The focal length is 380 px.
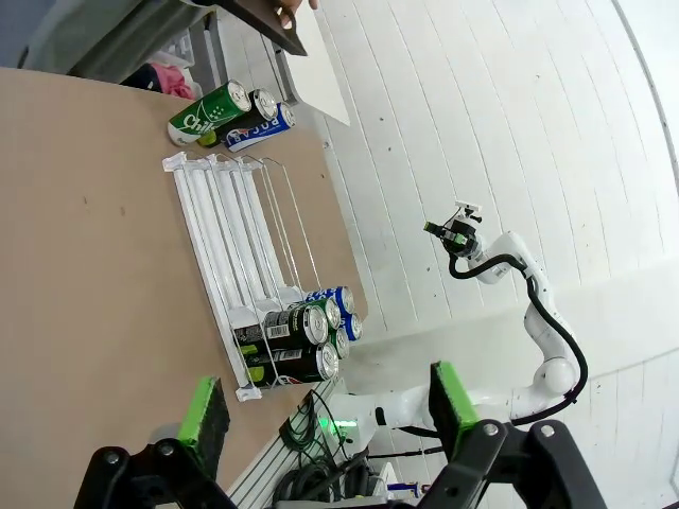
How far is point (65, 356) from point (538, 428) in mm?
401

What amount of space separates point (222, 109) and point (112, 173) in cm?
17.2

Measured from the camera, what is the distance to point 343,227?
1.158 m

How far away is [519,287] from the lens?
76.20 inches

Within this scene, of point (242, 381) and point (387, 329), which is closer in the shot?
point (242, 381)

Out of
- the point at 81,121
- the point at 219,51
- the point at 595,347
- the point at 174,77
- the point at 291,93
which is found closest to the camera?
the point at 81,121

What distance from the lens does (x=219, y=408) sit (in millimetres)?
127

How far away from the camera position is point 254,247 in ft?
2.225

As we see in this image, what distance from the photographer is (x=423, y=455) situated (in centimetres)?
228.3

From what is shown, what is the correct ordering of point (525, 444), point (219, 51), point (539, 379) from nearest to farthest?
1. point (525, 444)
2. point (539, 379)
3. point (219, 51)

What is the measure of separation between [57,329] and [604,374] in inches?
98.49

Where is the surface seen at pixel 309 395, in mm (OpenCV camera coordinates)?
(-76, 375, 1006)

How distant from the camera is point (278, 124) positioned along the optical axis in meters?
0.637

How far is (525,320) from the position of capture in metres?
0.996

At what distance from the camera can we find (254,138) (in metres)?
0.661

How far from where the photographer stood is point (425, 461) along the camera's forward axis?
2.302m

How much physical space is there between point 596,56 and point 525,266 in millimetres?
1540

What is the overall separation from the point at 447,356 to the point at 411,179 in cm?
101.7

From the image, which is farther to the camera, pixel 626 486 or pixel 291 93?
pixel 626 486

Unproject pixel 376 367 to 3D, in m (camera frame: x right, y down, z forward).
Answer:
(0.234, 0.661, 2.254)

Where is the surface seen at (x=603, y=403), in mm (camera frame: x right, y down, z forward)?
(1648, 904, 1864)

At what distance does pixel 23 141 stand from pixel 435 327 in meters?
2.089
